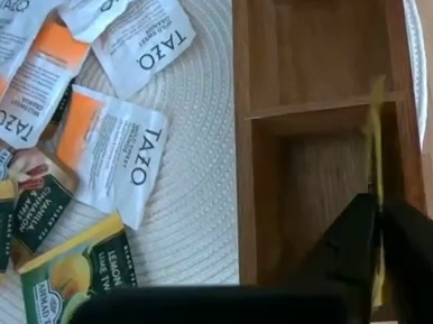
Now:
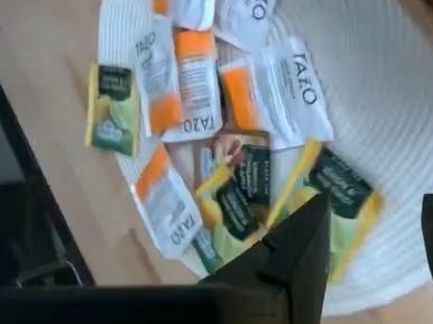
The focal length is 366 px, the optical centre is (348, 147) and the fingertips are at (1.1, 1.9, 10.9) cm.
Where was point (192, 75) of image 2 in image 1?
[38, 74]
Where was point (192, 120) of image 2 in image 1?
[9, 115]
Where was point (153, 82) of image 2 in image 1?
out of view
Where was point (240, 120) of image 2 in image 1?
[62, 149]
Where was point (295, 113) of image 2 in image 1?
[117, 181]
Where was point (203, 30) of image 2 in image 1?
[80, 41]
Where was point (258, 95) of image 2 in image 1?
[93, 139]
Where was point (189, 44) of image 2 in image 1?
[56, 41]
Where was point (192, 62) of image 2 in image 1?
[47, 61]
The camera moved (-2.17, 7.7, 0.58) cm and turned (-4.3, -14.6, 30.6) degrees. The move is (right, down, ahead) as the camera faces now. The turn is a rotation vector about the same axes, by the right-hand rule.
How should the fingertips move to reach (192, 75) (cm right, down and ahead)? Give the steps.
Same point in image 1: (38, 74)
Lens distortion: small
Corrected for the turn = (38, 74) rotated by (4.3, 14.6, -30.6) degrees = (167, 181)
Shift in y = 181 - 75 = 106 px
Pixels from centre = 181 - 147 = 34 px
Depth = (focal length * move down - pixels from centre * move ahead) / shift = (366 * 7.7 - 34 * 0.58) / 106 = (2818.2 - 19.72) / 106 = 2798.48 / 106 = 26.4 cm
Right of the camera = (x - centre x) * depth / focal length = (192 - 348) * 26.4 / 366 = -11.3 cm
Down from the camera = (y - centre y) * depth / focal length = (75 - 147) * 26.4 / 366 = -5.2 cm
Offset = (right, down, depth) - fingertips = (-11.3, -5.2, 26.4) - (1.1, 1.9, 10.9) = (-12.4, -7.1, 15.5) cm
Between the fingers? no
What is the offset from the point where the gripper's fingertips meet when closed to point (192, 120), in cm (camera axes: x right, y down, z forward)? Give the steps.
Same point in image 1: (9, 115)
Lens distortion: small
Corrected for the turn = (9, 115) rotated by (4.3, 14.6, -30.6) degrees = (168, 222)
Shift in y = 222 - 120 = 102 px
Pixels from centre = 222 - 147 = 75 px
Depth = (focal length * move down - pixels from centre * move ahead) / shift = (366 * 7.7 - 75 * 0.58) / 102 = (2818.2 - 43.5) / 102 = 2774.7 / 102 = 27.2 cm
Right of the camera = (x - centre x) * depth / focal length = (192 - 348) * 27.2 / 366 = -11.6 cm
Down from the camera = (y - centre y) * depth / focal length = (120 - 147) * 27.2 / 366 = -2.0 cm
Offset = (right, down, depth) - fingertips = (-11.6, -2.0, 27.2) - (1.1, 1.9, 10.9) = (-12.7, -3.9, 16.3) cm
Between the fingers? no
